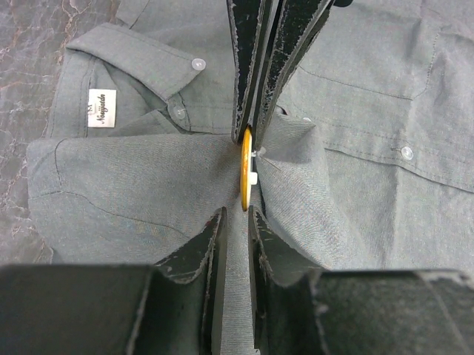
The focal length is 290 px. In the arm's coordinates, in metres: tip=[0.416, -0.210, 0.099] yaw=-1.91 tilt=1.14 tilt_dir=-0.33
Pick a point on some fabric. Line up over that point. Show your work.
Fabric: pixel (381, 88)
Going straight down, the gripper lands at: (239, 218)
Error right in the image ≈ 0.124 m
Error up in the image ≈ 0.123 m
Image right, in the arm's axes = (cos(yaw), sin(yaw)) = (cos(-1.91), sin(-1.91)) = (-0.333, -0.943)
Image up, in the arm's axes = (-sin(yaw), cos(yaw)) = (0.943, -0.333)
Move = error right * image right + error up * image up = 0.124 * (-0.333, -0.943) + 0.123 * (0.943, -0.333) = (0.075, -0.158) m
New position = tip + move = (0.416, -0.210) + (0.075, -0.158) = (0.491, -0.368) m
Length of the move = sqrt(0.075^2 + (-0.158)^2) = 0.175 m
Lined up before the move (within 0.02 m)? 0.175 >= 0.02, so no
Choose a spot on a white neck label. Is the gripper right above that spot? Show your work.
White neck label: pixel (102, 100)
Going straight down, the gripper lands at: (239, 218)
Error right in the image ≈ -0.119 m
Error up in the image ≈ 0.109 m
Image right, in the arm's axes = (cos(yaw), sin(yaw)) = (cos(-1.91), sin(-1.91)) = (-0.333, -0.943)
Image up, in the arm's axes = (-sin(yaw), cos(yaw)) = (0.943, -0.333)
Move = error right * image right + error up * image up = -0.119 * (-0.333, -0.943) + 0.109 * (0.943, -0.333) = (0.142, 0.076) m
New position = tip + move = (0.416, -0.210) + (0.142, 0.076) = (0.558, -0.134) m
Length of the move = sqrt(0.142^2 + 0.076^2) = 0.161 m
Lined up (within 0.02 m)? 0.161 >= 0.02, so no
